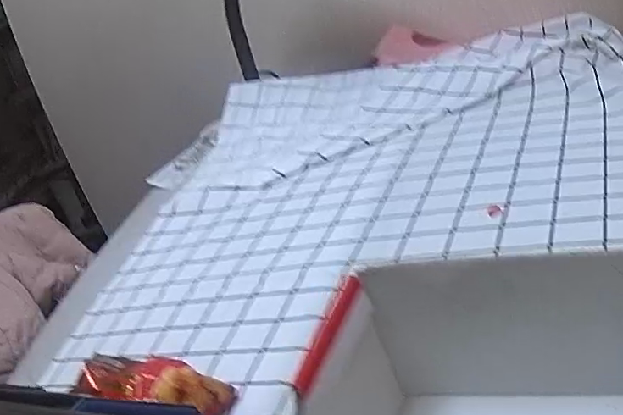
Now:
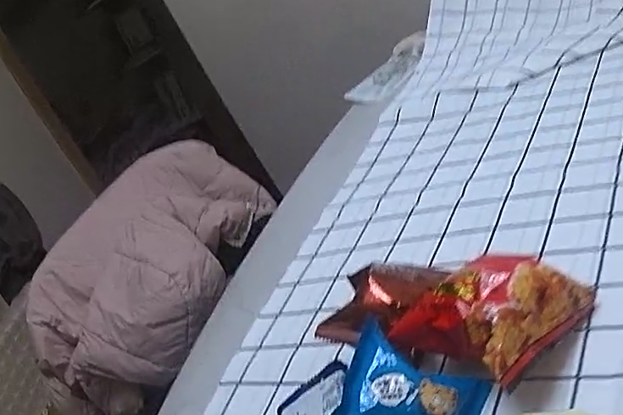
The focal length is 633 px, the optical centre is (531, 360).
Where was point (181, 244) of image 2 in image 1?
[15, 302]
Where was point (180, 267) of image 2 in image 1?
[11, 324]
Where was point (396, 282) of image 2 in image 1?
[104, 373]
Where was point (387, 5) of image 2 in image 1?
[208, 86]
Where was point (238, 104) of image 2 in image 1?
[81, 168]
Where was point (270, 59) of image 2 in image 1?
[109, 129]
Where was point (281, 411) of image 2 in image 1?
out of view
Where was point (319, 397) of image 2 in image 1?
out of view
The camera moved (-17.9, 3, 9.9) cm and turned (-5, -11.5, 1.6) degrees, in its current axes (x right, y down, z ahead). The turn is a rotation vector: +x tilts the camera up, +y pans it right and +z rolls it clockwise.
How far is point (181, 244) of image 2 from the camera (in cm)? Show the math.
Match in image 1: (15, 302)
Lens distortion: too large to triangulate
Depth ~ 97.5 cm
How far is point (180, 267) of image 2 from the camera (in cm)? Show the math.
Match in image 1: (11, 324)
Lens distortion: too large to triangulate
Depth ~ 93.6 cm
